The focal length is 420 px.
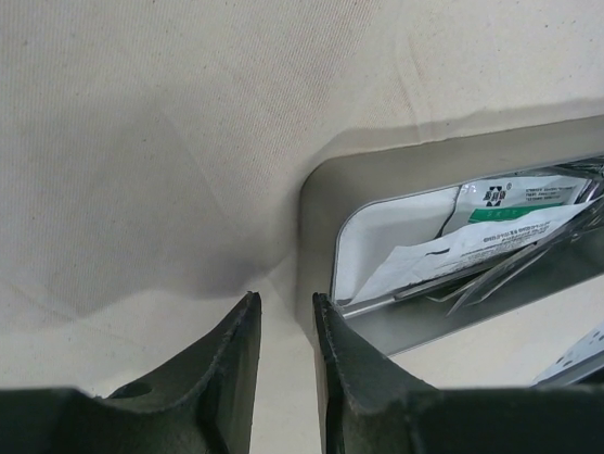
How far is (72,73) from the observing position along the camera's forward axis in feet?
0.339

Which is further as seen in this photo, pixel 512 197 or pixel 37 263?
pixel 512 197

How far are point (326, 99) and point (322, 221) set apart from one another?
3.9 cm

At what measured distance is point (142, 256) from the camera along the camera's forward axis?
0.458 ft

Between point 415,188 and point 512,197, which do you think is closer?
point 415,188

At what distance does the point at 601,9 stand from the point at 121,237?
194 millimetres

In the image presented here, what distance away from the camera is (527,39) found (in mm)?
152

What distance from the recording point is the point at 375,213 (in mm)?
164

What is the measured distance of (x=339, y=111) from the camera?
0.138 meters

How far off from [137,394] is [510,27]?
16.0 cm

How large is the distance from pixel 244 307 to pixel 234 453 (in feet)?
0.135

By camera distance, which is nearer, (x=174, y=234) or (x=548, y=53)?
(x=174, y=234)

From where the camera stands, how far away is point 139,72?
0.356 ft

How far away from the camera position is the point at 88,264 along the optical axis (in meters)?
0.133

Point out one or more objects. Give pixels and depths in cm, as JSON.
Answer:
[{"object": "white gauze packet", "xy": [500, 214], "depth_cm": 18.5}]

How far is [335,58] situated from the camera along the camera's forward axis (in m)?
0.127

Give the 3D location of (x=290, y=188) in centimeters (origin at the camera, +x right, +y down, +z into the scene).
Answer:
(-0.4, -1.3, 14.8)

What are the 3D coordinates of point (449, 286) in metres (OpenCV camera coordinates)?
(0.073, 0.029, 0.206)
